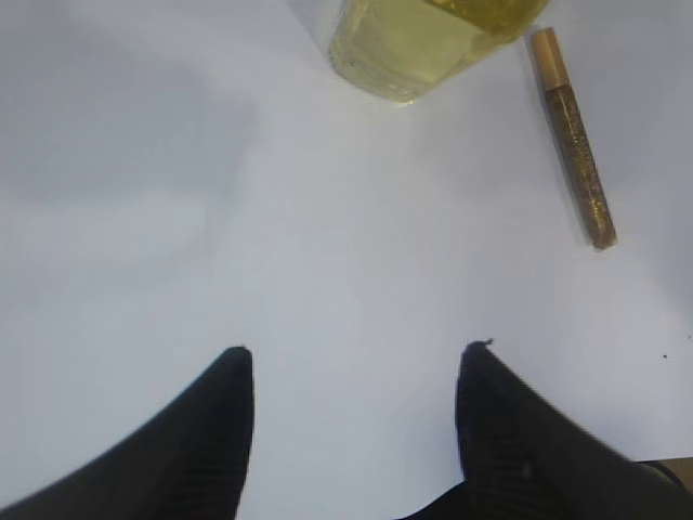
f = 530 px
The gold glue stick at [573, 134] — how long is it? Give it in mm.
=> 131 millimetres.
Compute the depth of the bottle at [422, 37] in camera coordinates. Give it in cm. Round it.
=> 19 centimetres.
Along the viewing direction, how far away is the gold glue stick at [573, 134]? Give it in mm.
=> 302 millimetres.
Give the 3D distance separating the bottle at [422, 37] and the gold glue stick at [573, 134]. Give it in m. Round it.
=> 0.15 metres.
